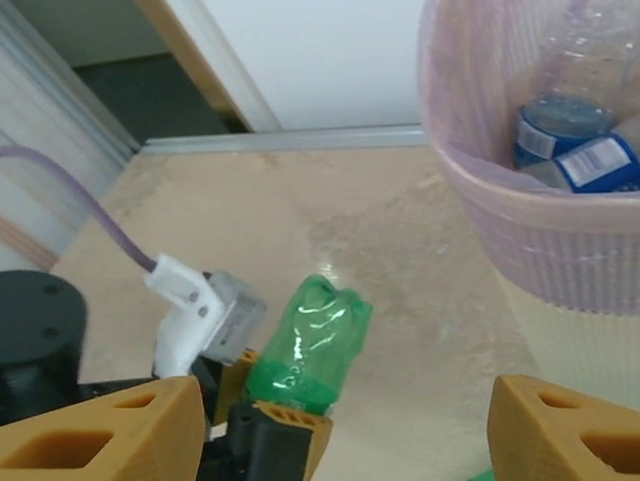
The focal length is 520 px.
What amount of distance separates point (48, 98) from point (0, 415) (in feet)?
2.61

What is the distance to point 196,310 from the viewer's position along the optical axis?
0.982ft

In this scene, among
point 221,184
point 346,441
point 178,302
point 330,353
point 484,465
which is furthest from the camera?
point 221,184

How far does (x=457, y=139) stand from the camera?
23.8 cm

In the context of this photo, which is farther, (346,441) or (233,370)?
(346,441)

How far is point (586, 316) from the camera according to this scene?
10.17 inches

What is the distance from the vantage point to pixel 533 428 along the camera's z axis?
7.4cm

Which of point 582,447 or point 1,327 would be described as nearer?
point 582,447

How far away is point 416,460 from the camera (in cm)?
44.8

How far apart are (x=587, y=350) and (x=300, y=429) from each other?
0.565ft

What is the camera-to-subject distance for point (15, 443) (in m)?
0.07

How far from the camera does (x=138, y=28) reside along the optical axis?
3.04 meters

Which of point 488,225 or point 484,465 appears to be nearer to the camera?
point 488,225

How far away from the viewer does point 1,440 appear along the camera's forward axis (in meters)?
0.07

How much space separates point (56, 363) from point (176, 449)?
171mm

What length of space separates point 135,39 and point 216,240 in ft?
9.41

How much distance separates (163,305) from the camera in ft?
2.27

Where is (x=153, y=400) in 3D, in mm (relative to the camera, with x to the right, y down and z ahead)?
(-26, 25, 83)

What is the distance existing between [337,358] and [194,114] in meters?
2.47

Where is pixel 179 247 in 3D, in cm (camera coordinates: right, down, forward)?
(-19.9, 0.9, 75.1)

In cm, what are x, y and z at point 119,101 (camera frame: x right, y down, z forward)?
(-117.6, -82.0, 307.1)

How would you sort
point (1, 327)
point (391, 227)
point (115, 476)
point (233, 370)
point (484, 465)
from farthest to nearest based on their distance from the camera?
point (391, 227), point (484, 465), point (233, 370), point (1, 327), point (115, 476)

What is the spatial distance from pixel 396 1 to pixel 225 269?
0.40 metres
